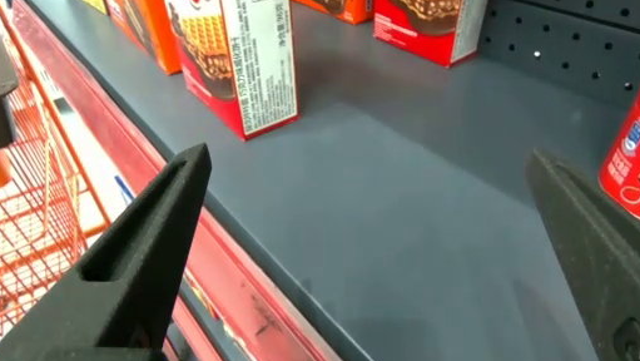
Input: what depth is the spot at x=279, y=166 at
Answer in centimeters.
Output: around 27.4cm
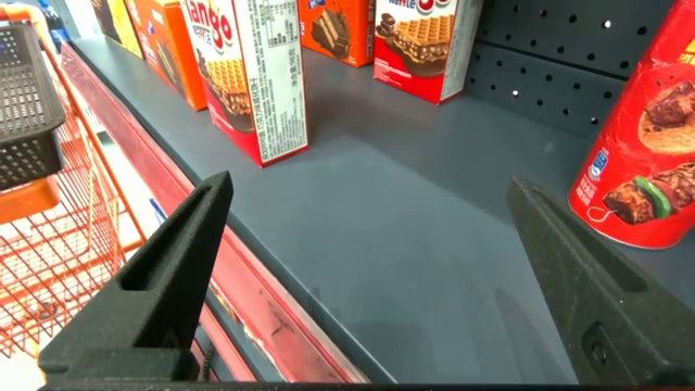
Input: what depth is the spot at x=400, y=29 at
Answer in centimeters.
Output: around 37.6cm
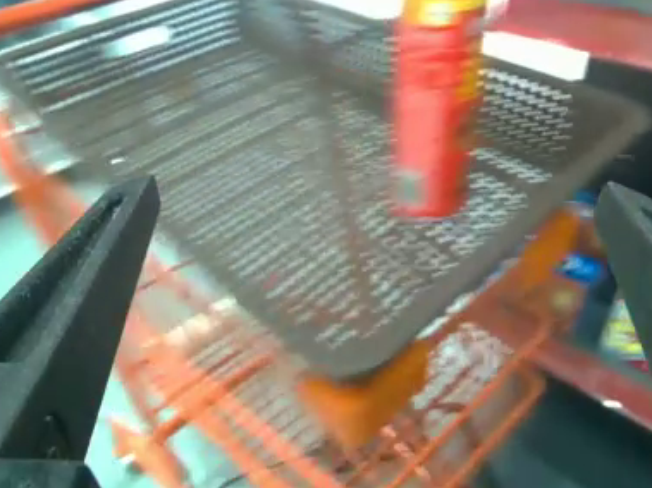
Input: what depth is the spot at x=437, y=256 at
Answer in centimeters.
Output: around 43.5cm
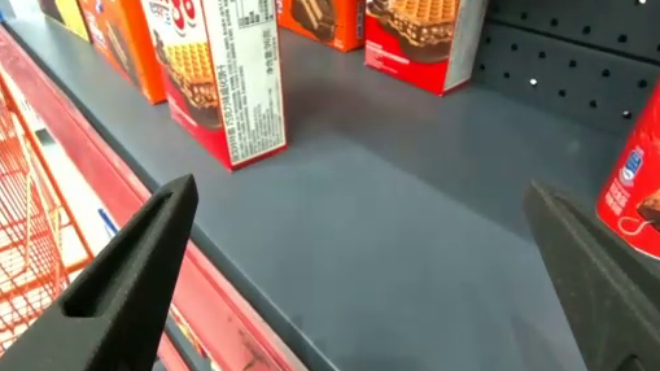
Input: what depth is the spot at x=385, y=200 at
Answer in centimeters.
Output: around 26.9cm
